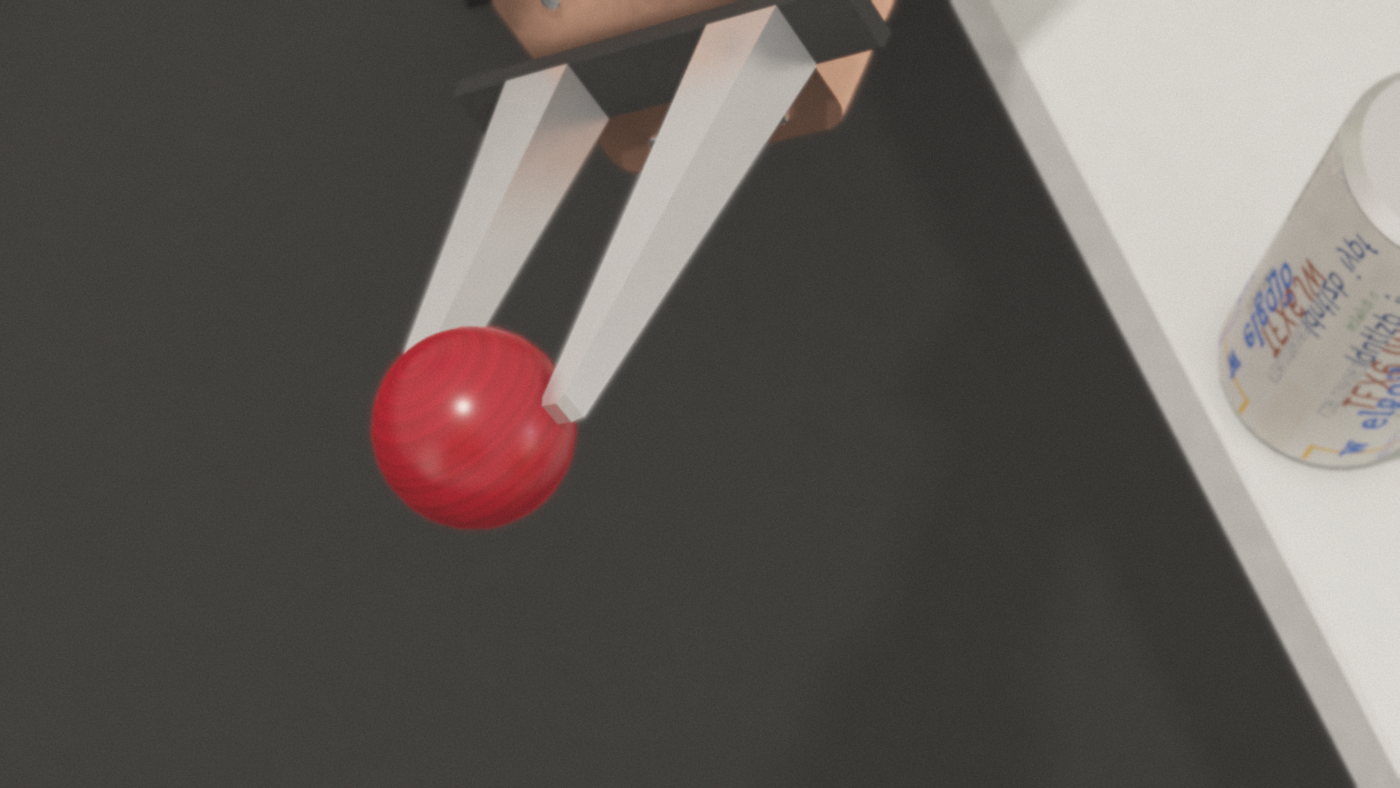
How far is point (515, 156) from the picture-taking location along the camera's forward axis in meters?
0.54

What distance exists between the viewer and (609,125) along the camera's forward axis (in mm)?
573

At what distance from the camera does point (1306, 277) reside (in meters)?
0.69

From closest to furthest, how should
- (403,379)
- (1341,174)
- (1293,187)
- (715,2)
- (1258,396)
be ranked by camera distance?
(403,379) < (715,2) < (1341,174) < (1258,396) < (1293,187)

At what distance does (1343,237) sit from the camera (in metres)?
0.66

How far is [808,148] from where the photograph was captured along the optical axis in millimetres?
1509

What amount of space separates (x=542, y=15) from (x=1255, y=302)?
267 millimetres

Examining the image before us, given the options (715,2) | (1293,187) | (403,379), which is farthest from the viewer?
(1293,187)

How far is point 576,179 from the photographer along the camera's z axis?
4.860 ft

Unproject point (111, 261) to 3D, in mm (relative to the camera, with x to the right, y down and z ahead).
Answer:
(-338, -76, 1422)

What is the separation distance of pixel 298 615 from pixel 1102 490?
460 mm

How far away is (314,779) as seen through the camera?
4.242ft

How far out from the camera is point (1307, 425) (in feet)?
2.39

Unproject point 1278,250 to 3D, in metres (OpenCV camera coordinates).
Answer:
(0.165, -0.041, 0.705)

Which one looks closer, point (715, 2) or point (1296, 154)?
point (715, 2)

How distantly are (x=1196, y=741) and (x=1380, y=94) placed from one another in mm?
749

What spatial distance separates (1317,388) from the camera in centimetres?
71.1

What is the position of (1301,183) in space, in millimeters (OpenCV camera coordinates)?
(193, -68, 796)

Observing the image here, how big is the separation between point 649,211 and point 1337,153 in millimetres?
248

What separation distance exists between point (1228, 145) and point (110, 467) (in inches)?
29.88

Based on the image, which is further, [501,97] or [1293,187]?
[1293,187]

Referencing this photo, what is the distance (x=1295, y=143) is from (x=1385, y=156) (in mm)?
152
